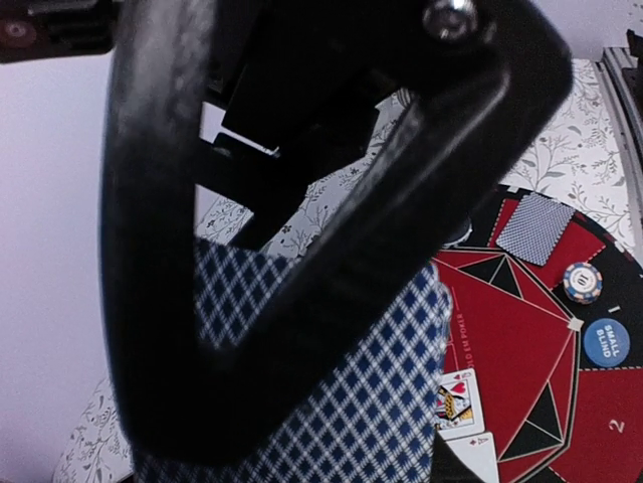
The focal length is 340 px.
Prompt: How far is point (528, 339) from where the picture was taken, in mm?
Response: 267 mm

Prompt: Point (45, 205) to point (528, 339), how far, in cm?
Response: 65.2 cm

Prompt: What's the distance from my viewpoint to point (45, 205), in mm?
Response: 414 mm

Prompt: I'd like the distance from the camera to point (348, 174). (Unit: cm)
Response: 54.7 cm

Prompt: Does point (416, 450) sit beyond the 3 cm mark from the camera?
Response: yes

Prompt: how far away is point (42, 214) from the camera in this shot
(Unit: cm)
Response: 41.1 cm

